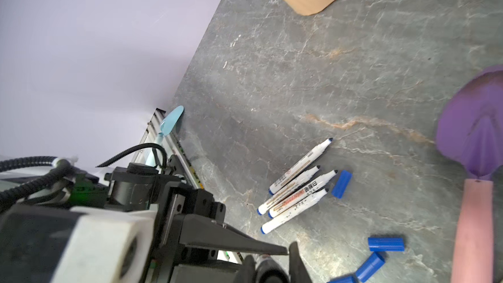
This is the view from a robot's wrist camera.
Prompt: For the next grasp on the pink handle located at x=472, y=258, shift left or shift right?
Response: right

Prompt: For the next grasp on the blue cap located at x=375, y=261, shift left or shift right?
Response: right

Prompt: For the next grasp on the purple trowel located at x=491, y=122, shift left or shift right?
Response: right

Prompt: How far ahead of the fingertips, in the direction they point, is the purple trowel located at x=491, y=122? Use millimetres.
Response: 100 mm

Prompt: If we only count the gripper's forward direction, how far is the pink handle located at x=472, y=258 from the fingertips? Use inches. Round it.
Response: 2 in

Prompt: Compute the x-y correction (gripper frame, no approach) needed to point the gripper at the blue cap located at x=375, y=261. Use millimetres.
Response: right: 115 mm and down: 106 mm

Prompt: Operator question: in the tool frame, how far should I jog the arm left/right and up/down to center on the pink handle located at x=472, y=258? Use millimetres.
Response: right: 170 mm and down: 58 mm

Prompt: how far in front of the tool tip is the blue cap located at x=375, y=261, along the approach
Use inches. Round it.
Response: 3 in

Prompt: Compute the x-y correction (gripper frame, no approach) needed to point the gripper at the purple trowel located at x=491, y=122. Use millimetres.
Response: right: 194 mm and up: 36 mm

